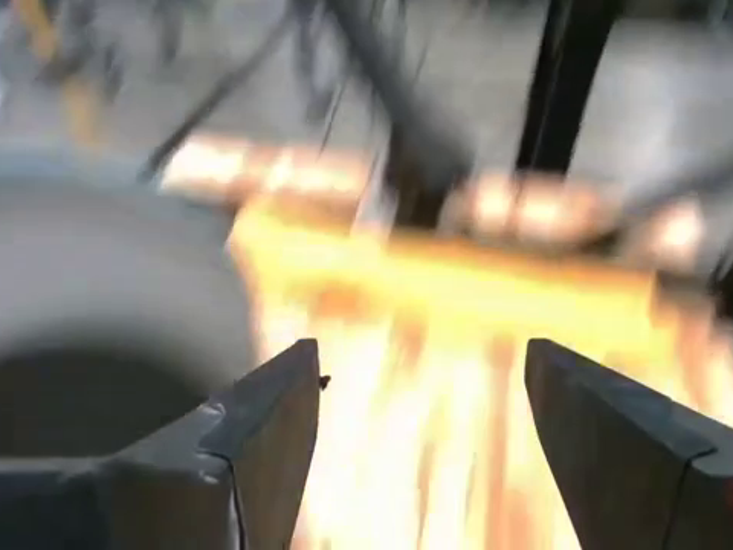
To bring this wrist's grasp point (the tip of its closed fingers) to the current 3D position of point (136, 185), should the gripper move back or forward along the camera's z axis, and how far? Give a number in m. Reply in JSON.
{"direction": "forward", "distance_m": 0.214}

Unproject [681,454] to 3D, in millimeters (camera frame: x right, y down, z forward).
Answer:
(39, 22, 60)

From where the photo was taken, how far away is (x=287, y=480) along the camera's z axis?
0.08m

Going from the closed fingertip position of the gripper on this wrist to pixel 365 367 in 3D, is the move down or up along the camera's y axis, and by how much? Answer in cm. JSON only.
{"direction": "down", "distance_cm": 7.9}

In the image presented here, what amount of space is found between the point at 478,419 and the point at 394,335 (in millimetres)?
131

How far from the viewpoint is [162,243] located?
0.33 meters

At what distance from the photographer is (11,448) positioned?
12.62 inches

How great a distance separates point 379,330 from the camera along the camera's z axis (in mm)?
563

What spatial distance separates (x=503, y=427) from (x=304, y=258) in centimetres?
28.5

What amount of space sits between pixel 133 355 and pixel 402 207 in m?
0.33

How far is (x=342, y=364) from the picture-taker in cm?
53.6

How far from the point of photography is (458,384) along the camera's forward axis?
0.51 m

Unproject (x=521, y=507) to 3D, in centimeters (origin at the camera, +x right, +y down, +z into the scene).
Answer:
(13.6, 20.4, 42.5)

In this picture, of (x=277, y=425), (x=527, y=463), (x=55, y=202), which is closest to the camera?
(x=277, y=425)

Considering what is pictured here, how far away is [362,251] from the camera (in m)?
0.60

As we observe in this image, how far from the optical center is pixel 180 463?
0.189 ft

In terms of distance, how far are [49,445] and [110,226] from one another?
0.488ft

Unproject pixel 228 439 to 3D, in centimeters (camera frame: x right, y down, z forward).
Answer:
(-1.8, 2.1, 6.3)

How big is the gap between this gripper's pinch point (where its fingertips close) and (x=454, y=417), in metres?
0.41

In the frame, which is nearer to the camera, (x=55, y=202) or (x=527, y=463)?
(x=55, y=202)

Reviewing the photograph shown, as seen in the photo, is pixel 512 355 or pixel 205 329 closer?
pixel 205 329

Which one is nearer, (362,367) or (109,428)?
(109,428)

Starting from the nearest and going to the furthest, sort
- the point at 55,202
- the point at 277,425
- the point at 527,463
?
the point at 277,425 < the point at 55,202 < the point at 527,463

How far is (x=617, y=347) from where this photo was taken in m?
0.52

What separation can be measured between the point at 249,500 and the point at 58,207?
0.29 metres

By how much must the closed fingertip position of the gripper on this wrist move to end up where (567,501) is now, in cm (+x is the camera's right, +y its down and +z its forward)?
(2.4, 2.3, -1.8)

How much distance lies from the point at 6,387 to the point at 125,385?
67 mm
